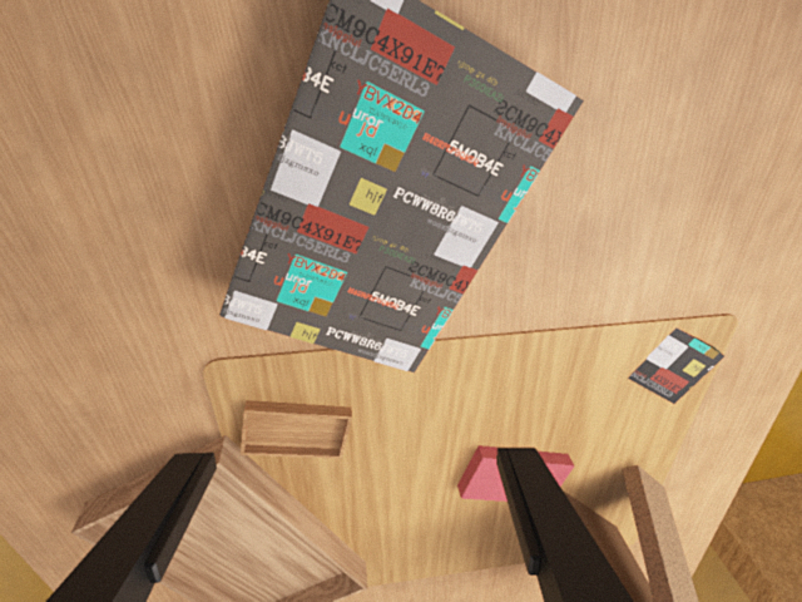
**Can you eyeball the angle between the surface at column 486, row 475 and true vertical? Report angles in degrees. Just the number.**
90

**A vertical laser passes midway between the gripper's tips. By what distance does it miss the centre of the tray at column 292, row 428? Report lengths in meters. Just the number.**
0.199

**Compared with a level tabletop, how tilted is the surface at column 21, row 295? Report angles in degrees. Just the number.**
0

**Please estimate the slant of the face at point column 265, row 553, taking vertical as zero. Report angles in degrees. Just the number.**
90

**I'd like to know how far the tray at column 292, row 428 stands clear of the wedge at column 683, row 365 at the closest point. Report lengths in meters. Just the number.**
0.234

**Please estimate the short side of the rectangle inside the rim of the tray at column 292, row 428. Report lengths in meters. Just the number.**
0.043

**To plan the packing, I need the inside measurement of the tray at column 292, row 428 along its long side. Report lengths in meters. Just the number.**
0.075

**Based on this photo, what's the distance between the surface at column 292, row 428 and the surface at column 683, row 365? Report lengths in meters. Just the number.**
0.325

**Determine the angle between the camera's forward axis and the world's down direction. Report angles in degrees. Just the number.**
33

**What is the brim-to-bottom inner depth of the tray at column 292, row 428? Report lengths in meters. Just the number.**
0.008

